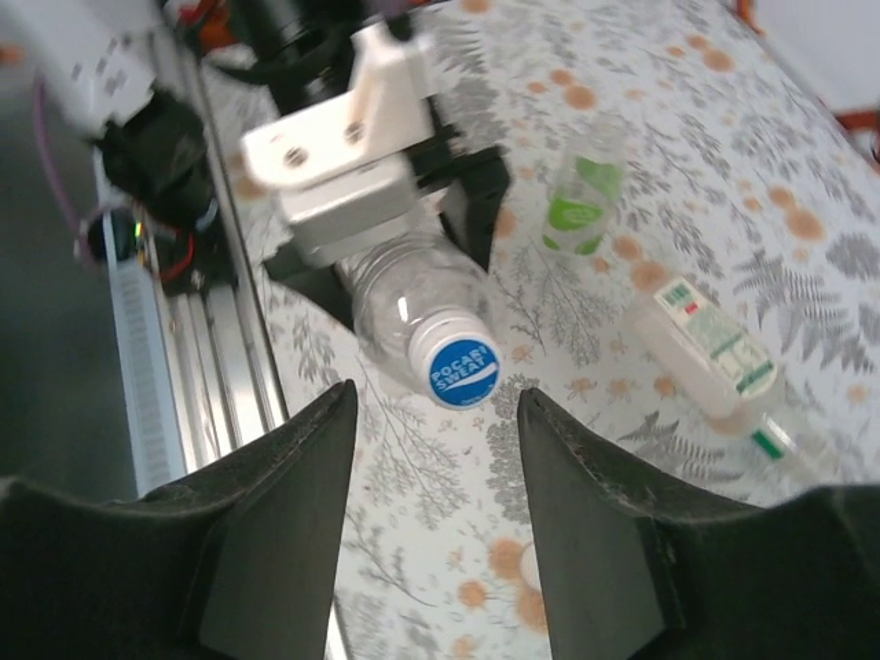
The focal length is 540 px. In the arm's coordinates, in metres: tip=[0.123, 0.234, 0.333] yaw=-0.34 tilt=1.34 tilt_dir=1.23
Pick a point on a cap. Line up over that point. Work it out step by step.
Cap: at (458, 370)
Spot straight below the gripper: (432, 534)
Offset right in the image ≈ 0.007 m
Offset up in the image ≈ 0.018 m
Image right, in the arm's axes = (cos(yaw), sin(yaw)) = (cos(-0.34), sin(-0.34)) = (0.943, -0.333)
Image up, in the arm's axes = (-sin(yaw), cos(yaw)) = (0.333, 0.943)
Move = offset right × image right + offset up × image up = 0.007 × (0.943, -0.333) + 0.018 × (0.333, 0.943) = (0.013, 0.015) m
New position = tip + move = (0.123, 0.234) + (0.013, 0.015) = (0.136, 0.249) m
Length of the move = √(0.013² + 0.015²) = 0.01985 m
Already lined up (within 0.02 m)? 0.01985 < 0.02, so yes
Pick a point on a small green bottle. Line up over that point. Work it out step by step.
Small green bottle: at (585, 206)
Spot straight below the gripper: (432, 534)
Offset right in the image ≈ 0.128 m
Offset up in the image ≈ 0.259 m
Image right, in the arm's axes = (cos(yaw), sin(yaw)) = (cos(-0.34), sin(-0.34)) = (0.943, -0.333)
Image up, in the arm's axes = (-sin(yaw), cos(yaw)) = (0.333, 0.943)
Move = offset right × image right + offset up × image up = 0.128 × (0.943, -0.333) + 0.259 × (0.333, 0.943) = (0.207, 0.202) m
New position = tip + move = (0.123, 0.234) + (0.207, 0.202) = (0.330, 0.436) m
Length of the move = √(0.207² + 0.202²) = 0.289 m
Already lined up (within 0.02 m)? 0.289 ≥ 0.02, so no
